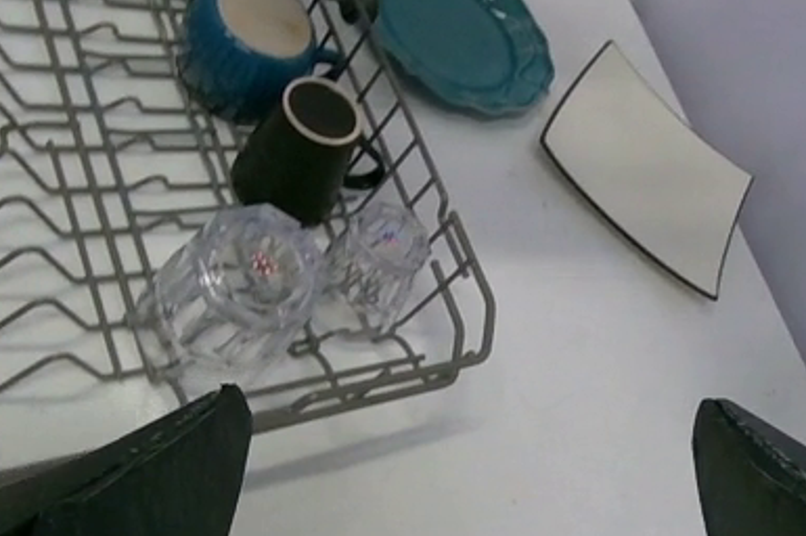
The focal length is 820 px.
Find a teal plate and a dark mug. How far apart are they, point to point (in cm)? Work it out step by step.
Teal plate: at (455, 28), depth ≈ 72.9 cm
Dark mug: at (292, 164), depth ≈ 48.5 cm
Gap across the image ≈ 18.6 cm
Depth gap = 72.9 − 48.5 = 24.4 cm
Total distance = √(gap across the image² + depth gap²) = √(18.6² + 24.4²) = 30.7 cm
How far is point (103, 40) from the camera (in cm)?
52.3
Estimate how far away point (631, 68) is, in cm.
84.5
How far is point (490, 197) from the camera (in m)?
0.665
